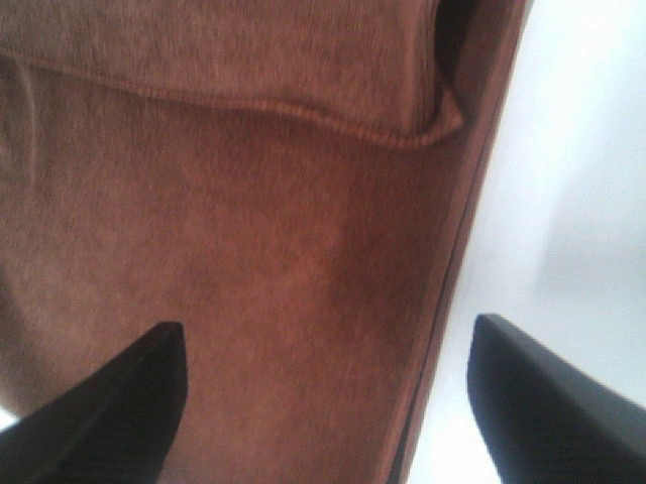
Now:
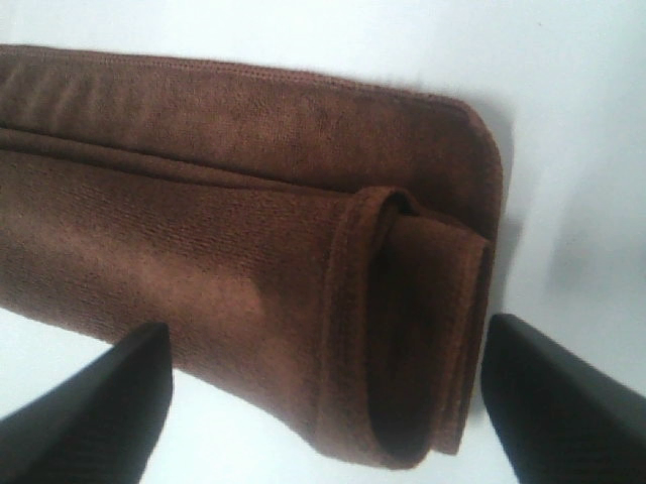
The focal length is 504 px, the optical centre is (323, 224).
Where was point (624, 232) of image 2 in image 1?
[525, 260]
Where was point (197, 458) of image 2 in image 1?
hidden
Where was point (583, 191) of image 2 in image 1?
[490, 221]
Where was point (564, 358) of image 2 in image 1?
on the gripper
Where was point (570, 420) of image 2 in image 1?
on the gripper
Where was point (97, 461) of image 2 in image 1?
on the gripper
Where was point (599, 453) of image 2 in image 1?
on the gripper
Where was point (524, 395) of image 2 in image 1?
on the gripper
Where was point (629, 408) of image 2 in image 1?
on the gripper
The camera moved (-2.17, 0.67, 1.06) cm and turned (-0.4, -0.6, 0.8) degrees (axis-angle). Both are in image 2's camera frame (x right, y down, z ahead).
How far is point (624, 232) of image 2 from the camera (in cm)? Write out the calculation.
In image 1: (525, 260)
Lens distortion: small
Without the rotation = (525, 260) rotated by (0.4, 0.6, -0.8) degrees = (532, 254)
Shift in x = 532 − 624 = -92 px
Pixels from centre = 532 − 323 = 209 px
Depth = (focal length × move right − pixels from centre × move ahead) ÷ shift = (504 × (-2.17) − 209 × 1.06) ÷ (-92) = (-1093.68 − 221.54) ÷ (-92) = -1315.22 ÷ (-92) = 14.3 cm
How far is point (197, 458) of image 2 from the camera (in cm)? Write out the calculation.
In image 1: hidden, so can't triangulate
Depth by eye ≈ 21.3 cm
